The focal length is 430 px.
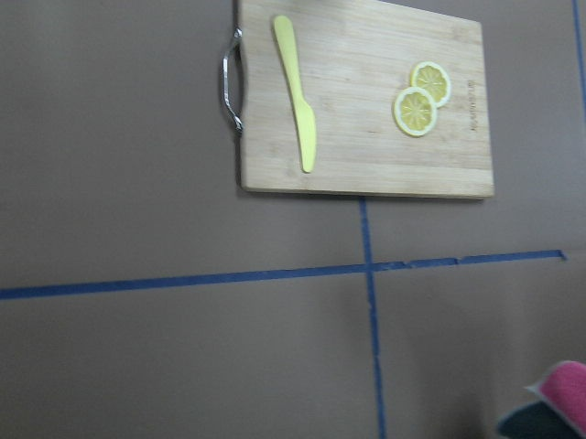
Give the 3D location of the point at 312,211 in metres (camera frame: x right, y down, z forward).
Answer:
(0.022, -0.012, 0.483)

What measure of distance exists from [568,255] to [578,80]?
272 millimetres

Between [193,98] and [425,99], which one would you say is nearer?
[193,98]

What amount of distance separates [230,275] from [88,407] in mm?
177

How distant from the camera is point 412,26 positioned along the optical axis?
1.750 feet

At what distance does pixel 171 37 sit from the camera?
45.0 cm

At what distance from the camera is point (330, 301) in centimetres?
48.0

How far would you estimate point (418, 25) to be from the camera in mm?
537

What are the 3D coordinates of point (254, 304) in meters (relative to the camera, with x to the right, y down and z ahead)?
(-0.042, 0.087, 0.452)

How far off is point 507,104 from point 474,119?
8.1 centimetres

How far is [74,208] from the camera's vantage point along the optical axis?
405 millimetres

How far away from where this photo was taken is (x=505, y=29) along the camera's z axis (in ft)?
1.988

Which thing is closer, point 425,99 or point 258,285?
point 258,285

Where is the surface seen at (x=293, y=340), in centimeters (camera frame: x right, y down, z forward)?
(0.0, 12.9, 46.2)

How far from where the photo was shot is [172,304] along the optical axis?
16.75 inches

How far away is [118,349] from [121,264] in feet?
0.265

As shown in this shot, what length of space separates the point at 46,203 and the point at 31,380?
0.526 feet

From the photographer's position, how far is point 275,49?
18.48 inches

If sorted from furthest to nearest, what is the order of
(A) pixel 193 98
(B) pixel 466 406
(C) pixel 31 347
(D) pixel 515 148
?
(D) pixel 515 148 > (B) pixel 466 406 > (A) pixel 193 98 > (C) pixel 31 347

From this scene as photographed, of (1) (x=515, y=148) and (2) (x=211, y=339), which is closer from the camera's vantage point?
(2) (x=211, y=339)

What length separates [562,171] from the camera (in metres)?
0.615

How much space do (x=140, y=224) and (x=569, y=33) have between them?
0.686 meters

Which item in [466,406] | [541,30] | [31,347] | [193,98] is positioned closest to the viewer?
[31,347]
